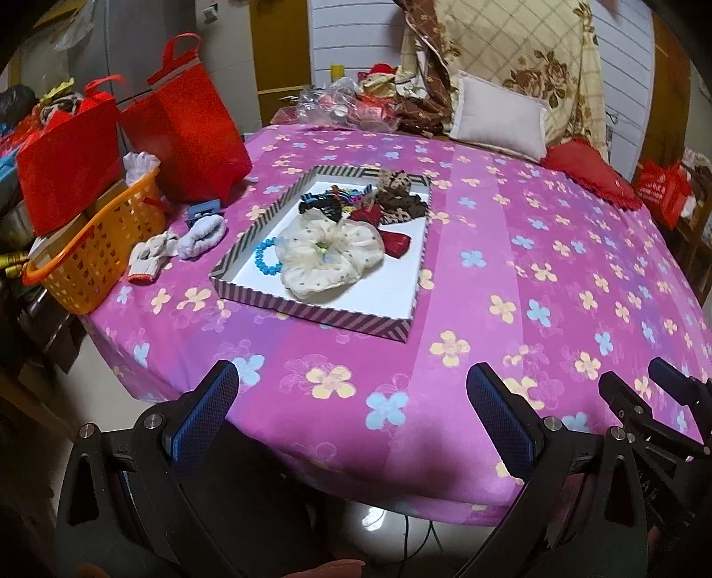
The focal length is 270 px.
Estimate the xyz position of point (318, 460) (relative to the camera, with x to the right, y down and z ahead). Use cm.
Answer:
(-2.7, 13.6, 18.8)

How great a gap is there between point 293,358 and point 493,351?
0.200 metres

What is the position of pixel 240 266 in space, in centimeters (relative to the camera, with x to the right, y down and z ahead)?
(-14.5, -3.2, 33.4)

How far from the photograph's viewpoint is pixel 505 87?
800 millimetres

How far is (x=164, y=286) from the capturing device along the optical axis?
0.323 m

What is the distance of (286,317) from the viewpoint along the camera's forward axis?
0.936 feet

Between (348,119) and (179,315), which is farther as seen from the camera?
(348,119)

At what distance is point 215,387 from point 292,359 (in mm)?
168

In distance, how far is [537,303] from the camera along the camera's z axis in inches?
11.37

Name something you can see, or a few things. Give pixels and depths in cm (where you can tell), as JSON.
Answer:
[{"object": "leopard scrunchie", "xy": [398, 200], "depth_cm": 40.9}, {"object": "blue bead bracelet", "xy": [265, 258]}, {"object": "big cream scrunchie", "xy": [329, 255], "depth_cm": 30.7}, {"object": "white glove", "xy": [151, 258], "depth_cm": 33.1}, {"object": "pale scrunchie", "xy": [203, 235], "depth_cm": 35.9}, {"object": "shallow striped box tray", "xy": [311, 313], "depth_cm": 26.9}]

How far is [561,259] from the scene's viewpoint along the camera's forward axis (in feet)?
1.145

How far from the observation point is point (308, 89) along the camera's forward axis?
0.809m

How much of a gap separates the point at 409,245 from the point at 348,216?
11.7cm

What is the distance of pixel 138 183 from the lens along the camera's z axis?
32.2 centimetres

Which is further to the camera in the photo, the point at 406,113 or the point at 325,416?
the point at 406,113

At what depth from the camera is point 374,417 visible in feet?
0.695

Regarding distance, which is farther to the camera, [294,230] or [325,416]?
[294,230]

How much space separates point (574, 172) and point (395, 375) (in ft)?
3.044
